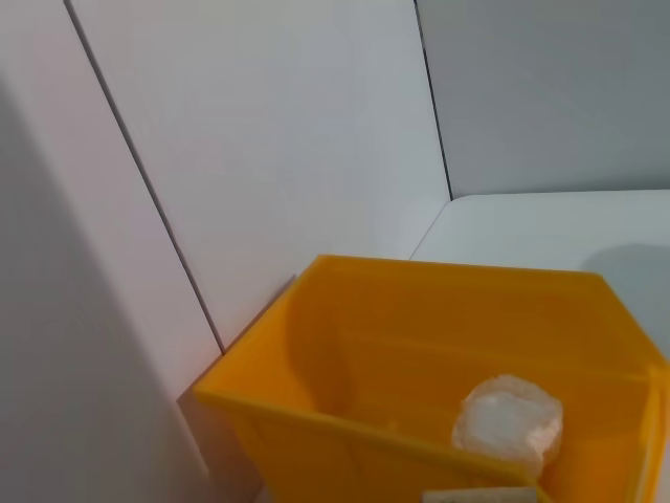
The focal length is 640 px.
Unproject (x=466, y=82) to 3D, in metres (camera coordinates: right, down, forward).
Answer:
(0.141, -0.176, 0.656)

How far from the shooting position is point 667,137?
1.999 feet

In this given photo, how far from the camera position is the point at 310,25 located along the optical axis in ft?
1.567

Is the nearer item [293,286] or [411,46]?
[293,286]

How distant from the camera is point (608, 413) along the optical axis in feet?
1.179

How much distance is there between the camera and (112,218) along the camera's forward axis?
328 millimetres

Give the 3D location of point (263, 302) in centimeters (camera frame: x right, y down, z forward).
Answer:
(-4.4, 3.3, 43.4)

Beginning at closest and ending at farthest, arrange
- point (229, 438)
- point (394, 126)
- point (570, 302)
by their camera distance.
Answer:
point (570, 302) < point (229, 438) < point (394, 126)

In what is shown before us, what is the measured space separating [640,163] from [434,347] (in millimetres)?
356

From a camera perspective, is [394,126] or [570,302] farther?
[394,126]

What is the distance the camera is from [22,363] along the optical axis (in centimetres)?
29.1

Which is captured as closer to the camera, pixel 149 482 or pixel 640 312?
pixel 149 482

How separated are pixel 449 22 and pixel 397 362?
0.369 meters

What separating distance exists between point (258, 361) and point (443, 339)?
11.7cm

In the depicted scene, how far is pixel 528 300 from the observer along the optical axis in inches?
14.11

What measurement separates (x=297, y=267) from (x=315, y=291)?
5.1 cm

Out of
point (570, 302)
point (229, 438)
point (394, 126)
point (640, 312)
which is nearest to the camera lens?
point (570, 302)

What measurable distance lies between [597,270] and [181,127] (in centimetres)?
36.1

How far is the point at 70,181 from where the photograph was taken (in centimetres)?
30.7

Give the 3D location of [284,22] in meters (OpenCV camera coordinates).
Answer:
(-0.031, -0.162, 0.449)

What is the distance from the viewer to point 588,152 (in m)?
0.644

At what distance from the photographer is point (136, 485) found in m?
0.348

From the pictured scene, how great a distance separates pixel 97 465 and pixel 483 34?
0.512 metres
